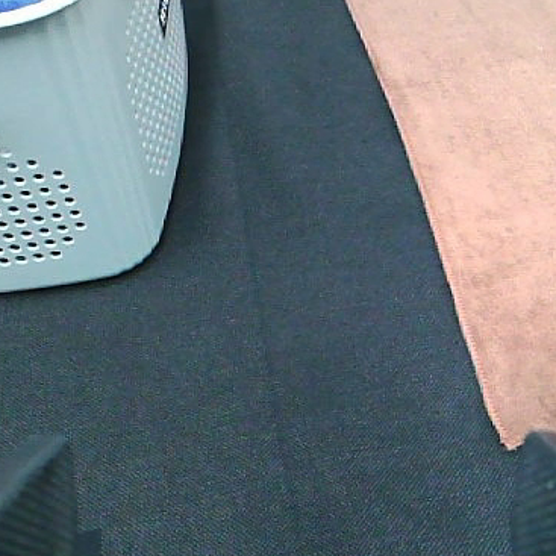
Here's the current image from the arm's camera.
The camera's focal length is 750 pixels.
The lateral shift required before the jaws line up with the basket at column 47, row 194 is 12.5 cm left.
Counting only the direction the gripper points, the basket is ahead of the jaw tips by 28.9 cm.
